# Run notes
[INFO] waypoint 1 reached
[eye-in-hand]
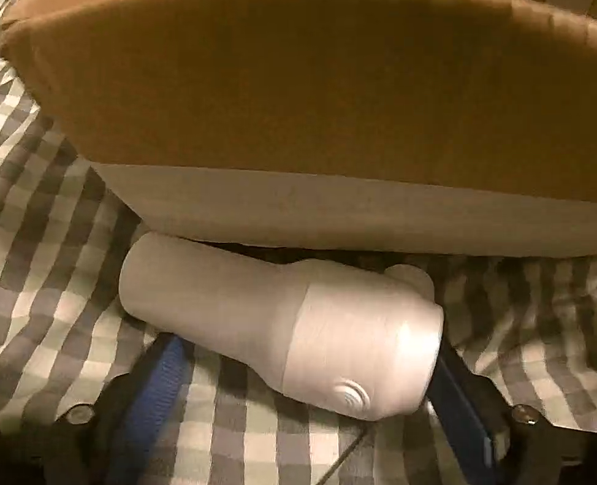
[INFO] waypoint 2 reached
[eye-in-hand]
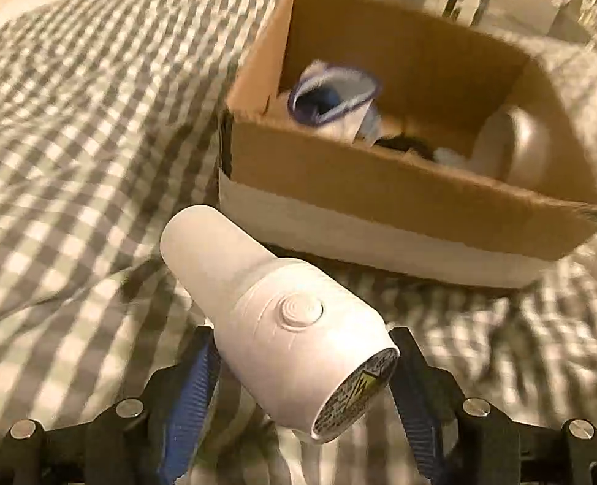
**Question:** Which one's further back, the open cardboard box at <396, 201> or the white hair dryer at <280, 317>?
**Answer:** open cardboard box

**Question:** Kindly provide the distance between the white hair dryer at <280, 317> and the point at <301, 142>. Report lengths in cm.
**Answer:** 8.5

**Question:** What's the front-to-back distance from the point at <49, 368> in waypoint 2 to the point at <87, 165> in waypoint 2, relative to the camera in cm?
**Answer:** 8.5

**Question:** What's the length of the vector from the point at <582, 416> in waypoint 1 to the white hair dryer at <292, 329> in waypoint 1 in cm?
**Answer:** 9.8

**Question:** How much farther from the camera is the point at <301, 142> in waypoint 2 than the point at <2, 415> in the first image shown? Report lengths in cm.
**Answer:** 8.2

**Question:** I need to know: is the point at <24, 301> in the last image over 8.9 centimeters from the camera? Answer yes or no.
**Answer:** Yes

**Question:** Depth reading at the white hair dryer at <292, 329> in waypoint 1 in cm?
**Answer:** 7.9

